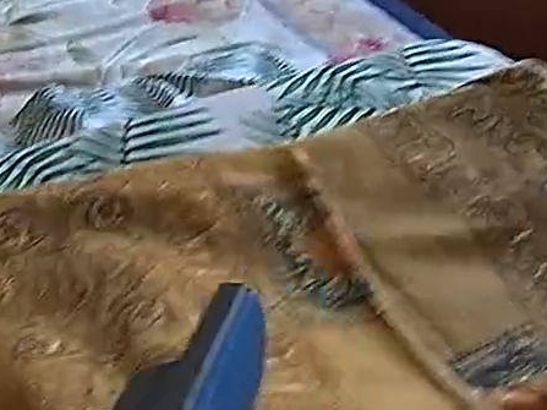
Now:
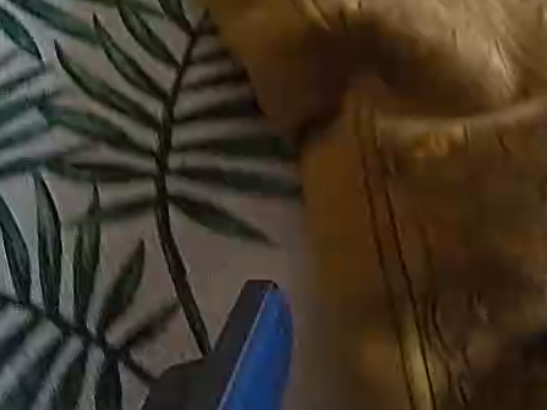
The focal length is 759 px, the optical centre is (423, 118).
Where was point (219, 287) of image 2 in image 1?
out of view
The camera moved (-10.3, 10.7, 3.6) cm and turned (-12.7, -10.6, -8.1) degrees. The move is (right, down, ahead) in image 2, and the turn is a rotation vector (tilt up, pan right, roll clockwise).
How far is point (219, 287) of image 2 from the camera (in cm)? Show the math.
Match in image 1: out of view, so can't triangulate
Depth by eye: about 14.5 cm
